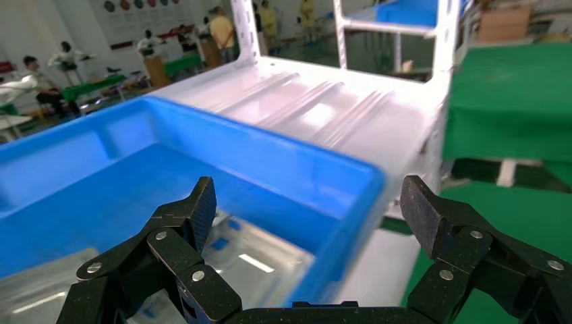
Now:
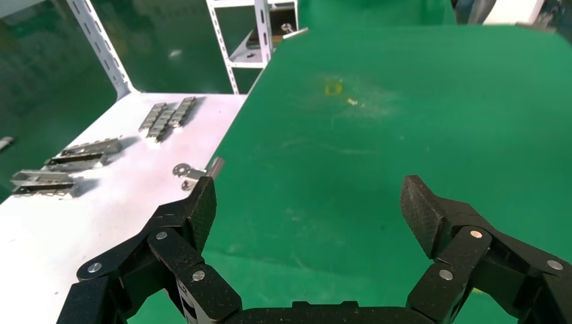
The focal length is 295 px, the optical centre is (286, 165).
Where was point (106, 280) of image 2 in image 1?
on the gripper
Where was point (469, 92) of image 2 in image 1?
out of view
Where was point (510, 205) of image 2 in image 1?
out of view
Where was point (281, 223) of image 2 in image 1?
out of view
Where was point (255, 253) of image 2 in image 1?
out of view
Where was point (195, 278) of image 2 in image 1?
on the gripper
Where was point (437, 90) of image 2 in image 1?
out of view
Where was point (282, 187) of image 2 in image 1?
out of view
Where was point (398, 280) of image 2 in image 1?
out of view
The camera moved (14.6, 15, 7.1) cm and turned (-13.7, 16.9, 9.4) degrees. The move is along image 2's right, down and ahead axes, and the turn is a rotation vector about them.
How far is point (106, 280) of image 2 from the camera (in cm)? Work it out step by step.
Match in image 1: it moves with the camera, so can't triangulate
Depth by eye ≈ 8.7 cm
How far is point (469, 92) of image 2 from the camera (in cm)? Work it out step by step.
Match in image 1: out of view, so can't triangulate
Depth by eye ≈ 53.6 cm
